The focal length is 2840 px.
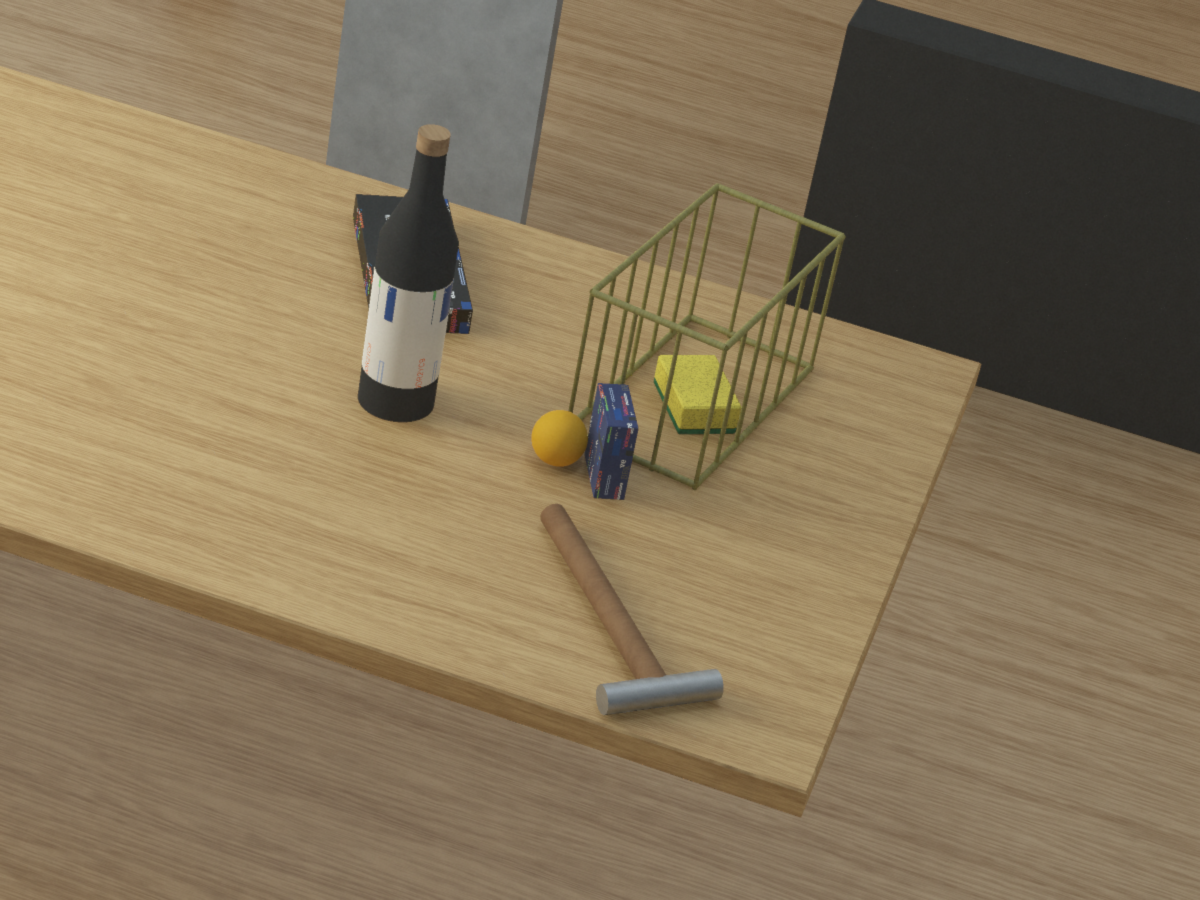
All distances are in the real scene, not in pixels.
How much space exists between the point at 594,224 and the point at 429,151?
1893 mm

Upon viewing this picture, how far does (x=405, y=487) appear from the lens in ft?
8.801

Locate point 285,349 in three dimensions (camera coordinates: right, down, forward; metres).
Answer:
(-0.314, -0.100, 2.843)

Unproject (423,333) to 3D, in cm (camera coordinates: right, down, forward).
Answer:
(-16.9, -11.1, 271.6)

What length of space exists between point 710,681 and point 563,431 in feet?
1.150

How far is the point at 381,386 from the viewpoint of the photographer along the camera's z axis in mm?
2750

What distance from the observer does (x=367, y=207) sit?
3.038 m

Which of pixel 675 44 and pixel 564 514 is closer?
pixel 564 514

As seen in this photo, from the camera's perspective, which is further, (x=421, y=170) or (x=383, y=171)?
(x=383, y=171)

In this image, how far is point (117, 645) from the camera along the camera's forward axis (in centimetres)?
347.8

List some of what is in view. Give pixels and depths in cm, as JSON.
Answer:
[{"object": "hammer", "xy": [625, 634], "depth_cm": 251.3}, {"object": "box", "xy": [611, 441], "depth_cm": 268.0}]

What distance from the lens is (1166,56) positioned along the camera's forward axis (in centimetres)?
538.2

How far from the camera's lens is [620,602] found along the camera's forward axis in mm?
2550

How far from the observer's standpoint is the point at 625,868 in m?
3.296

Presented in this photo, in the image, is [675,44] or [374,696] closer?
[374,696]

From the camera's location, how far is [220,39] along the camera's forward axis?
4825mm

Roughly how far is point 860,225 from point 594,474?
5.204 ft

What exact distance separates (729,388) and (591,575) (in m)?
0.356
